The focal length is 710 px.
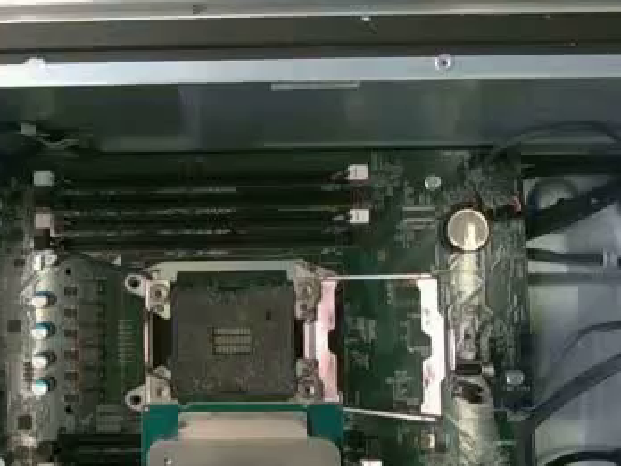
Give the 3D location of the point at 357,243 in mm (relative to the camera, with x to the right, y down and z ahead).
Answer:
(22, 5, 350)

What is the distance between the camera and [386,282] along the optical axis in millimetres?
351

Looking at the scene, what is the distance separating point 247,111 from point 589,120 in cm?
15.0

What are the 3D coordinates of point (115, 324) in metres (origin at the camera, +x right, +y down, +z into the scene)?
(-0.094, 0.044, 0.331)

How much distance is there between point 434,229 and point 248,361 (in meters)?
0.110

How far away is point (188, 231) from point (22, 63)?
0.157m

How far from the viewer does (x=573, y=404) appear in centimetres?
37.3

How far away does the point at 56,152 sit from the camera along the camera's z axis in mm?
328

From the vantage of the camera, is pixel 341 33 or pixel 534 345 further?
pixel 534 345

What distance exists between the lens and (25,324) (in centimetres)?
32.6

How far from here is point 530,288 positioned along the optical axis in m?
0.375

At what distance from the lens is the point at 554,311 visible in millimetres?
375

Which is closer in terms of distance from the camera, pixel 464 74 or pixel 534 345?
pixel 464 74

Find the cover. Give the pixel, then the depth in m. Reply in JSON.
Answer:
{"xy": [416, 343], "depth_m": 0.351}

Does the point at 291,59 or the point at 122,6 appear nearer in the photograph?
the point at 291,59

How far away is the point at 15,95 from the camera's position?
0.247 metres

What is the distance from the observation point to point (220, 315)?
13.21 inches

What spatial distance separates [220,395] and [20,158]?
0.151m
